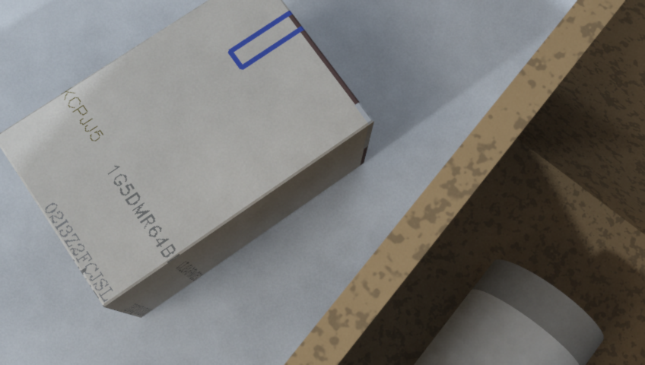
How far is the box seen at (188, 148) from me, looking through this camera? A rough figure will do. Write numbers in words. Twenty-nine centimetres
Compute the depth of the surface at (509, 175) in camera coordinates. A rough figure will do. Write numbers in words. Thirty-five centimetres
How far into the scene is the surface at (179, 209), counting from the camera? A rough figure will do. Write numbers in words. Twenty-nine centimetres
